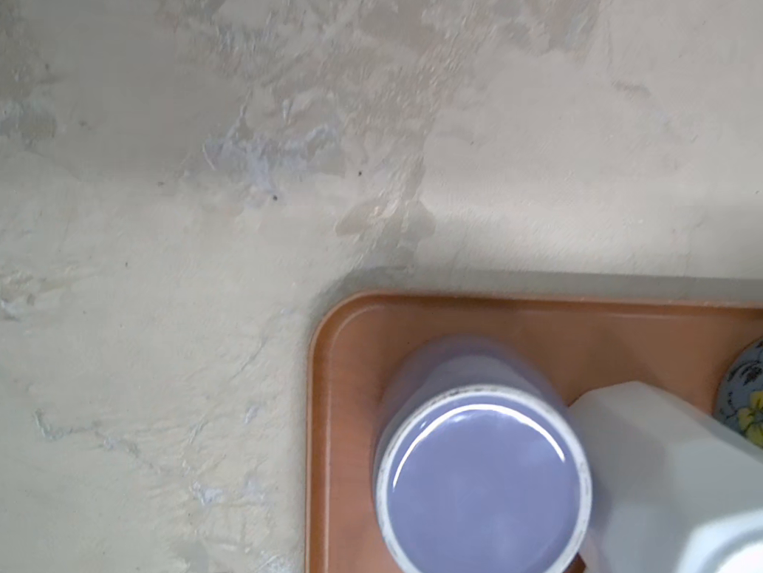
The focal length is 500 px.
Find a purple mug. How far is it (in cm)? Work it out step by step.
Position in the image: (479, 457)
Opposite edges: (378, 443), (589, 508)
Apparent span = √((589 - 378)² + (508 - 443)²) = 221 px
Real span ≈ 7.6 cm
Distance from the camera = focal length × real span / apparent span = 500 × 7.6 / 221 = 17.2 cm
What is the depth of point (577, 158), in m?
0.25
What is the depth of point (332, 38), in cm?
24.1
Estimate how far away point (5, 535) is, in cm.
26.3
